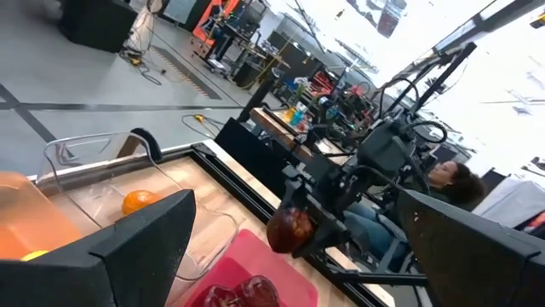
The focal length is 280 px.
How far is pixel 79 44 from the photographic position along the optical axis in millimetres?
2939

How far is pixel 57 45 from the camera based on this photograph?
2.62 m

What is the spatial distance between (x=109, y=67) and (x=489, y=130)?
5439 millimetres

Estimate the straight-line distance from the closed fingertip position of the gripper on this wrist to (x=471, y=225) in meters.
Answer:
0.06

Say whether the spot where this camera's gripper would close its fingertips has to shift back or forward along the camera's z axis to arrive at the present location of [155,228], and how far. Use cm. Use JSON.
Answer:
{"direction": "back", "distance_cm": 3.2}

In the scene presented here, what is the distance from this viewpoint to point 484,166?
433.9 centimetres

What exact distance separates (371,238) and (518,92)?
3796 millimetres

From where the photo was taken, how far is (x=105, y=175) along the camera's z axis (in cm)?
48.7

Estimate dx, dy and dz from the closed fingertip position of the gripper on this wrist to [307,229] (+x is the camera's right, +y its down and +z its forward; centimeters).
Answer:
(3.8, 8.6, 28.4)

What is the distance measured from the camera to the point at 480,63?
3.98 metres

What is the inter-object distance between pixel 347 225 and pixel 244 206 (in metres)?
0.39

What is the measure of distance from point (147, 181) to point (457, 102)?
517.8 cm

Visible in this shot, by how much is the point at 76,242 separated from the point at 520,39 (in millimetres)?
4791

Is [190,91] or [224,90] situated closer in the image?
[190,91]

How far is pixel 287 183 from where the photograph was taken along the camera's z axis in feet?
1.53

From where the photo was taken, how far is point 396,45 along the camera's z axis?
4.52 meters

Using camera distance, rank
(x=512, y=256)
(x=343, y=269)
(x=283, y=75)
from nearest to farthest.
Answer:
(x=512, y=256) < (x=343, y=269) < (x=283, y=75)

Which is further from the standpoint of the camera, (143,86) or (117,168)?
(143,86)

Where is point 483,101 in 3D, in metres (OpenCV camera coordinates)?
(3.314, -0.870, 4.327)

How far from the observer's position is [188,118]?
3.19m

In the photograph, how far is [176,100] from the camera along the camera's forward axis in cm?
342.6

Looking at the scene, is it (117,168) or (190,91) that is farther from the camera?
(190,91)

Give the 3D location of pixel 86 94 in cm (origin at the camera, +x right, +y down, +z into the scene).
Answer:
(-156.9, -51.5, 228.2)

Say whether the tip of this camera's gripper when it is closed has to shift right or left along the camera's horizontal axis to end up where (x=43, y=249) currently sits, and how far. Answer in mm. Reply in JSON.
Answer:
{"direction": "left", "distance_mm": 292}

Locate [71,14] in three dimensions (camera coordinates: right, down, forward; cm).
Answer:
(-208.2, -144.4, 279.6)

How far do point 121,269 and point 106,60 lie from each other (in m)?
3.67

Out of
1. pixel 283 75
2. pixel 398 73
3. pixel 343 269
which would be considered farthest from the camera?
pixel 283 75
